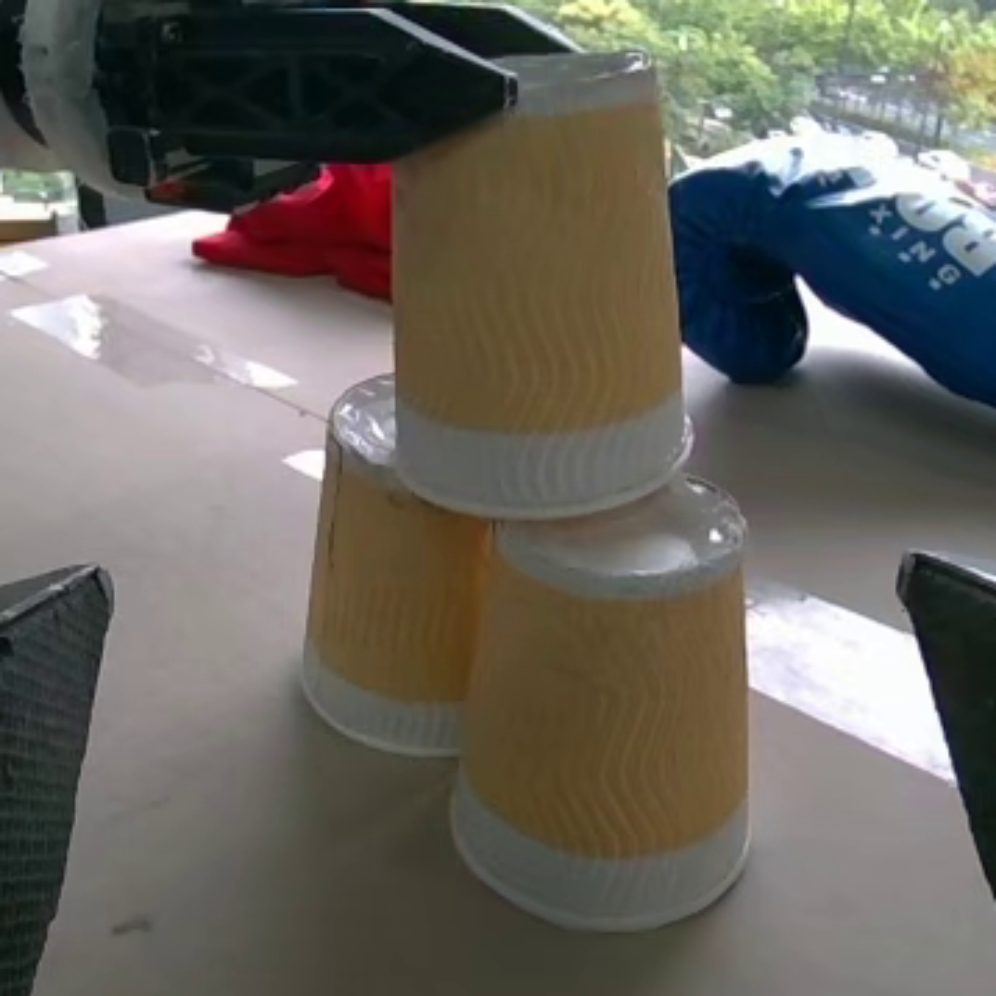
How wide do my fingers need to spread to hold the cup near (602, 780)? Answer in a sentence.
The estimated width of the cup near (602, 780) is 6.0 cm.
